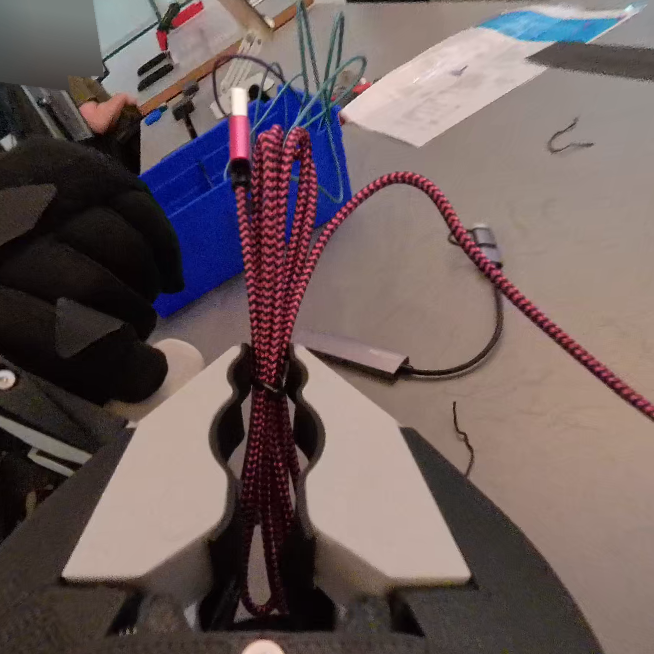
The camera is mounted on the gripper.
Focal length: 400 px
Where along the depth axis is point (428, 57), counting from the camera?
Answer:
0.710 m
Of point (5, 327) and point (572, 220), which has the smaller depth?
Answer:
Point (5, 327)
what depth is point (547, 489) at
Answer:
0.222 m
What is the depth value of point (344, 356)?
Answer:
0.329 m
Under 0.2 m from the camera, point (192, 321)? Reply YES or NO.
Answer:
NO
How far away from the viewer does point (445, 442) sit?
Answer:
0.258 m
